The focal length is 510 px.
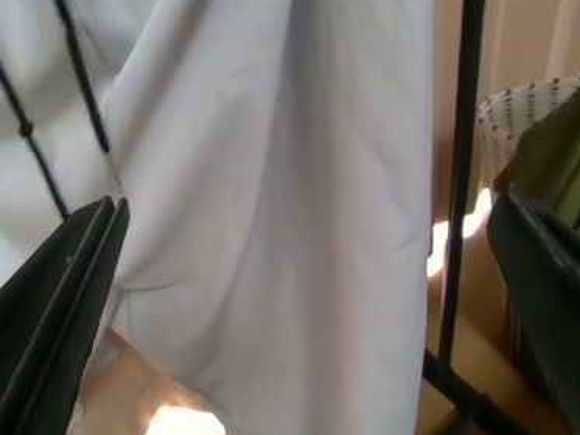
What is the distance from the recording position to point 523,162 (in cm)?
62.3

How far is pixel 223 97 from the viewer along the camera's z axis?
0.236 m

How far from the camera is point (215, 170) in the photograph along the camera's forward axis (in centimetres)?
26.7

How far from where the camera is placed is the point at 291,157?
0.901ft

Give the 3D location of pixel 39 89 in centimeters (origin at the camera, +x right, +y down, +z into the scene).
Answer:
(-12.8, -6.6, 25.3)

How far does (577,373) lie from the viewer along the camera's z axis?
116mm

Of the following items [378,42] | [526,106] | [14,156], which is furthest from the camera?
[526,106]

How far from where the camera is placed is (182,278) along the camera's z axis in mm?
337

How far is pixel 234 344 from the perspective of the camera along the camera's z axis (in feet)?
1.370

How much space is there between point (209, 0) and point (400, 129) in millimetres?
100

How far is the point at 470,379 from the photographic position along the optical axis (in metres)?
0.879

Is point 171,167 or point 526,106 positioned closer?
point 171,167

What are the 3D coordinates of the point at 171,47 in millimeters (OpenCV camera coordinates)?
(-52, -75, 221)

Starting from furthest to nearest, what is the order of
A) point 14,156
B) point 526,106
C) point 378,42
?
point 526,106, point 14,156, point 378,42

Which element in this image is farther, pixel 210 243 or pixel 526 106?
pixel 526 106

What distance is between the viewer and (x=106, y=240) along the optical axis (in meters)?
0.143

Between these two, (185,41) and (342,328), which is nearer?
(185,41)

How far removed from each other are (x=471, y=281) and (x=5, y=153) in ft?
3.039

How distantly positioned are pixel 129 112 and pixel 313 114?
0.293 feet

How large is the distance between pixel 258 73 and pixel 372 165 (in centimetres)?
6.9

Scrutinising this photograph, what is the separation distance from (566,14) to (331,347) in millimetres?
827

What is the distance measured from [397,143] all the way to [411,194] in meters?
0.031

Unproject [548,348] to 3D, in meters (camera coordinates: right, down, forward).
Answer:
(0.066, 0.034, 0.130)
